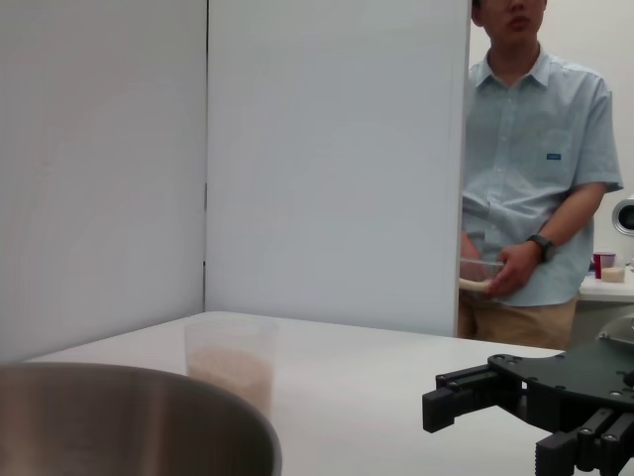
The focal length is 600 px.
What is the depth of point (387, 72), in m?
0.817
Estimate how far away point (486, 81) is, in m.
1.457
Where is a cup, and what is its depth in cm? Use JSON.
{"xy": [230, 349], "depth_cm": 40.4}
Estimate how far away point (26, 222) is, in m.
0.644
